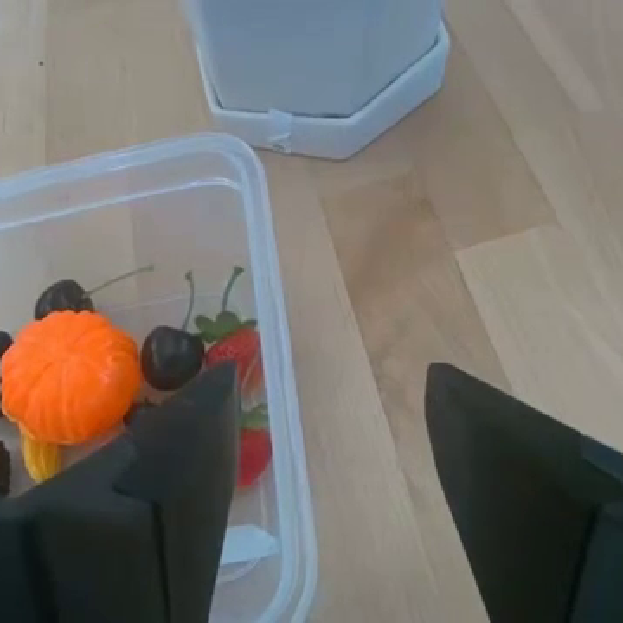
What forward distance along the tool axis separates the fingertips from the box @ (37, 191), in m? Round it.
0.11 m
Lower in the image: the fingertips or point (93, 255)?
The fingertips
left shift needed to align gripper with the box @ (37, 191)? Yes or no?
Yes
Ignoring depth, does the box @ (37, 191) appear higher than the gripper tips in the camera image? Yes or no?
Yes
